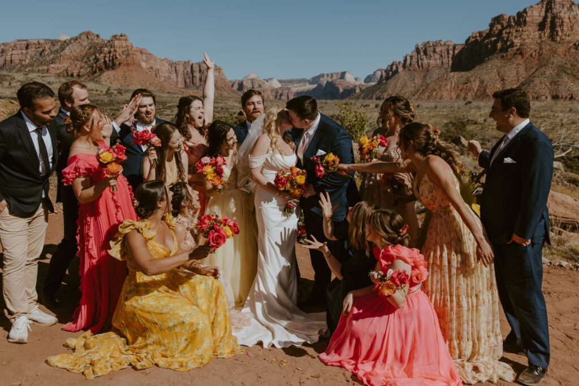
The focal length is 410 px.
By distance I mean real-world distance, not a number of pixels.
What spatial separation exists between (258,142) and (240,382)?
2.57 m

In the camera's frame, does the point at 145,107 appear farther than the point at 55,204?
No

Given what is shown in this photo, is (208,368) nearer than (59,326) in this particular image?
Yes

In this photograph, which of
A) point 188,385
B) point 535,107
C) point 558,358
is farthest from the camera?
point 535,107

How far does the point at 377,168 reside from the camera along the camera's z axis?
4645mm

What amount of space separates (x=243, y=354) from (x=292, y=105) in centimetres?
274

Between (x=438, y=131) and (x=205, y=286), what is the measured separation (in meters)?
2.94

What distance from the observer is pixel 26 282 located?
4727 millimetres

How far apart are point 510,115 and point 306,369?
315 cm

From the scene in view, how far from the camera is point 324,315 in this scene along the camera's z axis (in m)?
5.18

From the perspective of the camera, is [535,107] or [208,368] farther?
[535,107]

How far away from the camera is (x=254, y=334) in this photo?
466 cm

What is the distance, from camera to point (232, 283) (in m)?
5.37

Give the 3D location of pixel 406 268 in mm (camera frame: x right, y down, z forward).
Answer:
(1056, 685, 3674)

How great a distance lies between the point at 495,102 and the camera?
3.99 meters

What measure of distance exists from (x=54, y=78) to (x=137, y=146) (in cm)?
6681

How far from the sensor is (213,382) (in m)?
3.66

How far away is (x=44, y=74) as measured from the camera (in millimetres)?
64312

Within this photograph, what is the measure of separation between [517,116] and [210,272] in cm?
345

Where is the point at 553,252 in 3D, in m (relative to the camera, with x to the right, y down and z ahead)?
(5.06, 1.14, 7.77)

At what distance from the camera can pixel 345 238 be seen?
510 cm

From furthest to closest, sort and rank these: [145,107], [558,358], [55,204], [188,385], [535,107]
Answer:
[535,107] > [55,204] > [145,107] > [558,358] > [188,385]

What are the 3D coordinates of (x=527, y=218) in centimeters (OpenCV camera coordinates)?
(216, 23, 368)
